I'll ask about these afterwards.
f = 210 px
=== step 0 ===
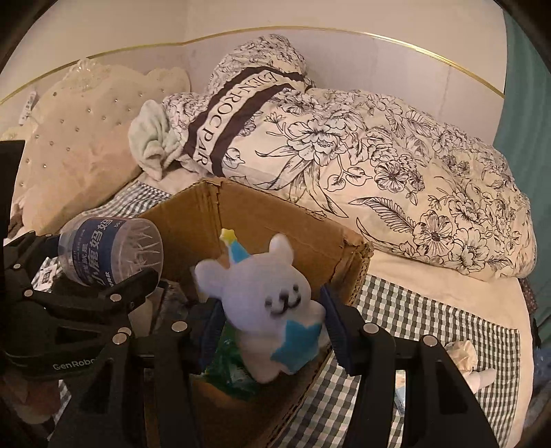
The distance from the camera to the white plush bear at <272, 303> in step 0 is 8.5 cm.
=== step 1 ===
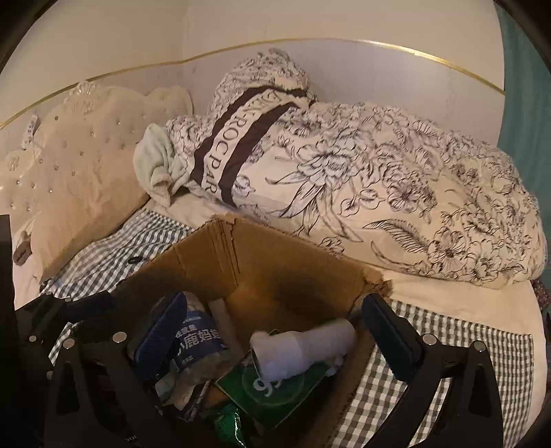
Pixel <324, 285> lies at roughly 23.7 cm from the camera.
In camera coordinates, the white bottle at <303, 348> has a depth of 15.9 cm.
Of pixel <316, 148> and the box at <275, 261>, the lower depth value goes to the box at <275, 261>.
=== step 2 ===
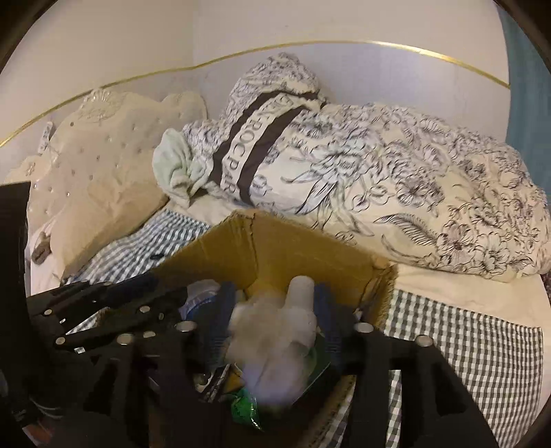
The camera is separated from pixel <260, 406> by 17.1 cm.
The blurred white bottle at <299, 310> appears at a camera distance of 19.5 cm.
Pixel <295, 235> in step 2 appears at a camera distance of 26.7 cm.
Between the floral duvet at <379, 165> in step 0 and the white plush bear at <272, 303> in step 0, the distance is 36.1 cm.
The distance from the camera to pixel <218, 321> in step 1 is 27.8 cm.
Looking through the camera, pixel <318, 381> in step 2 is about 17.5 cm away.
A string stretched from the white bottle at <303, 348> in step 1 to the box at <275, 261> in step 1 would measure 12.6 cm.
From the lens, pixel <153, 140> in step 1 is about 55.9 cm away.
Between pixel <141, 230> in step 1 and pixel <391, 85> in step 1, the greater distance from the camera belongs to pixel <391, 85> in step 1.
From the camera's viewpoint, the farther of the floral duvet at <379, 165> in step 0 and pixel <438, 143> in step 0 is pixel <438, 143> in step 0.
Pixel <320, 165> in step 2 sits 39.2 cm from the camera.
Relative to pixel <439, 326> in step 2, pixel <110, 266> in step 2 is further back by 14.7 cm.
